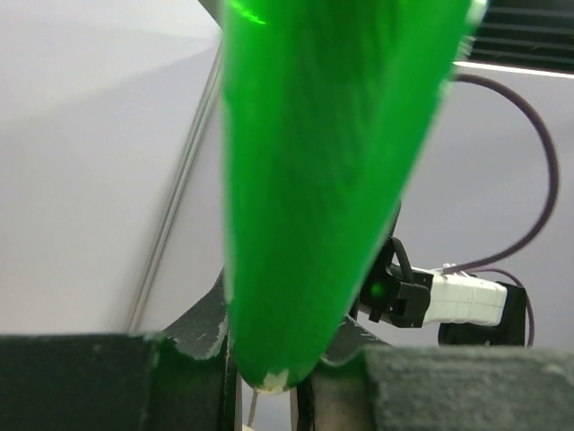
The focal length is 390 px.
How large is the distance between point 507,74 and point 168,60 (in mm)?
798

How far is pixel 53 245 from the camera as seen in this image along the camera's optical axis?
789 millimetres

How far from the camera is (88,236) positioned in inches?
34.25

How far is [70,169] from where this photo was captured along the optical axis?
783 mm

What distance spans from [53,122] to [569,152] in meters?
1.04

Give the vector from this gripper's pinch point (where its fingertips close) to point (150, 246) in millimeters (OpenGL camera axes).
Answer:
(-382, -69, -933)

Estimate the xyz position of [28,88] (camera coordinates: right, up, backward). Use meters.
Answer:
(-0.463, 0.227, -0.664)

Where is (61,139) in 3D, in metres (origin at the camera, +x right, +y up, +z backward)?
(-0.451, 0.151, -0.747)

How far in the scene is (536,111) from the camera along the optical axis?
85.5 cm

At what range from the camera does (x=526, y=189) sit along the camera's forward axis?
83.9 cm

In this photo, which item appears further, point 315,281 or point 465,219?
point 465,219

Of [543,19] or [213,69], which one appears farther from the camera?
[543,19]

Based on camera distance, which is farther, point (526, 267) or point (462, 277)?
point (526, 267)

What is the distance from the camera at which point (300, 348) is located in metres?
0.07

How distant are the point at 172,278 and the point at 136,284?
104 mm

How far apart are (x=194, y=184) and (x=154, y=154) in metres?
0.14

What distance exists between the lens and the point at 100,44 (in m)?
0.78

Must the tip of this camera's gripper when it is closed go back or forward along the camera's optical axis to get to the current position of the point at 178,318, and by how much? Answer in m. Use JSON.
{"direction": "back", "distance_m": 0.063}

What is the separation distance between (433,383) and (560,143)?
0.98 meters

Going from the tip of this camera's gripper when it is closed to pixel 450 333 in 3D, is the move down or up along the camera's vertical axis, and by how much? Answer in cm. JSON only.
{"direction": "down", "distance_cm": 13.7}

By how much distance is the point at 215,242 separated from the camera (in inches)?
41.20

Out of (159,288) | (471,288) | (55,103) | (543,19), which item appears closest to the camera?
(471,288)

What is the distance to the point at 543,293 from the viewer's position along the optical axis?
0.80 m

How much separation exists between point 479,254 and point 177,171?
800mm

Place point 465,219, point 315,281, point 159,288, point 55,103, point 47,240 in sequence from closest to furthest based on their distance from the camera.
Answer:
point 315,281 < point 55,103 < point 47,240 < point 465,219 < point 159,288

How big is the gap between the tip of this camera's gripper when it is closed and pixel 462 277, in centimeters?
39.6

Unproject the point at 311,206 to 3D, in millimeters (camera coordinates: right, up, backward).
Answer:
(3, 1, -55)
